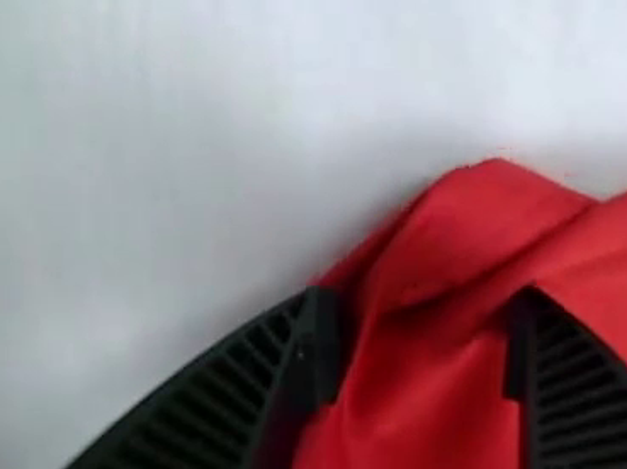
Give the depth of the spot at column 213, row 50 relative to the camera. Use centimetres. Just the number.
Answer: 12.9
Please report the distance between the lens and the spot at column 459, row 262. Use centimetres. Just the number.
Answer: 12.7
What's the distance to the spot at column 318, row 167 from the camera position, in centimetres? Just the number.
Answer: 13.1
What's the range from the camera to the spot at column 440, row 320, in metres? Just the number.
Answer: 0.131
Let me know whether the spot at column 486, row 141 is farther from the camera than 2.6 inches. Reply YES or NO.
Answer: YES.
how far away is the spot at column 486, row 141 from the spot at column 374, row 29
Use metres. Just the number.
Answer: 0.026
